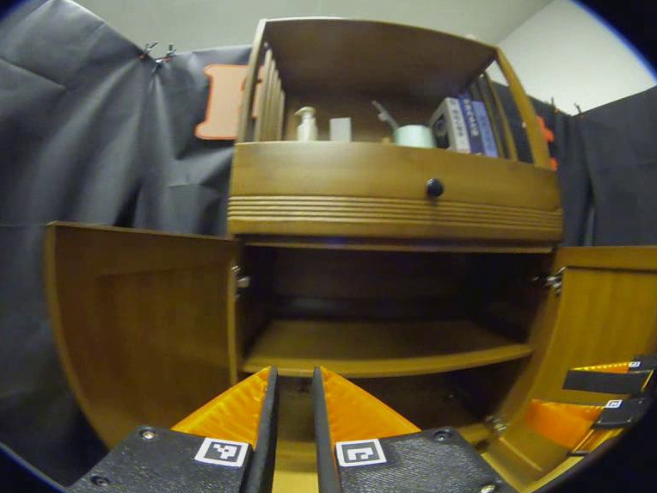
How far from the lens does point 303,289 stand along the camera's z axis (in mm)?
693

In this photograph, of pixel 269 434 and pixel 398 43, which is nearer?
pixel 269 434

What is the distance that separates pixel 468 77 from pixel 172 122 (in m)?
0.882

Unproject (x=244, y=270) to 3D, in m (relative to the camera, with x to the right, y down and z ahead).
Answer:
(-0.120, 0.040, 0.382)

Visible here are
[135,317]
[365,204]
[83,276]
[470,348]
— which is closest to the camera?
[83,276]

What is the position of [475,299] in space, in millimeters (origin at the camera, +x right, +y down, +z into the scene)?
(389, 158, 642)

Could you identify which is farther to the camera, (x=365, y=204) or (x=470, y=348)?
(x=470, y=348)

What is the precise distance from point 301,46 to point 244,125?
38.3cm

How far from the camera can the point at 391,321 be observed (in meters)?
0.636

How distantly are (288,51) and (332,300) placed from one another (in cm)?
74.6

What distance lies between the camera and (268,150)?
34.2 cm

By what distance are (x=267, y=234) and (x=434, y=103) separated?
0.739m

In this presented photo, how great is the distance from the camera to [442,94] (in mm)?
667

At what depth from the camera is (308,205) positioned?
1.121ft

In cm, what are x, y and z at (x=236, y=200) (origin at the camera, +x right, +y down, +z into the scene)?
(-11.9, -6.8, 34.2)

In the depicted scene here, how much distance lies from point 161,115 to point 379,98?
676 mm

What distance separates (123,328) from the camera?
0.145m

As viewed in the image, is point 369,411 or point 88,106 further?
point 88,106

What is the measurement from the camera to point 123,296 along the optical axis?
147 mm

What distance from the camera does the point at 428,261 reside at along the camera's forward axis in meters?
0.676

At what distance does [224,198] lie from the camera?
72.8 centimetres

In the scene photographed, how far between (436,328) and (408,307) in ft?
0.425

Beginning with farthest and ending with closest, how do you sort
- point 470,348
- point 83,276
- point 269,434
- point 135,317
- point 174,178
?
1. point 174,178
2. point 470,348
3. point 135,317
4. point 83,276
5. point 269,434
